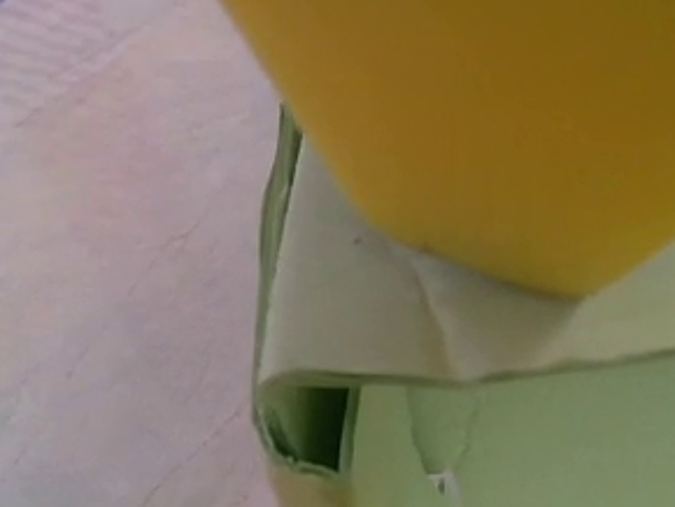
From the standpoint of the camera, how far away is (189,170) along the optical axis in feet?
0.886

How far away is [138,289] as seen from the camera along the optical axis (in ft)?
0.768

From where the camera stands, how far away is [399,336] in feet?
0.183

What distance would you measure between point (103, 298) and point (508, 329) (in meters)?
0.193

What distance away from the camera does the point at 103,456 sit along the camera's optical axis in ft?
0.638

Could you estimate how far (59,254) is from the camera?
0.255m

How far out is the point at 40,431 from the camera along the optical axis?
20.5 cm

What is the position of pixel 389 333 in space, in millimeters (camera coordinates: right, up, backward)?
(3, -5, -56)

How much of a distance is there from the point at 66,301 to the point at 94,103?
4.08 inches

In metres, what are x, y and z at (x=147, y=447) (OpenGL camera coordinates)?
(-0.040, -0.041, -0.193)

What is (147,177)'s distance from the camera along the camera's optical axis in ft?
0.898

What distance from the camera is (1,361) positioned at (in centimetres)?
22.6

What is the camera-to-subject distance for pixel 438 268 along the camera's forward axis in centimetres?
5.8

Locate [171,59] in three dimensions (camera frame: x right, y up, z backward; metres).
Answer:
(-0.059, 0.069, -0.329)
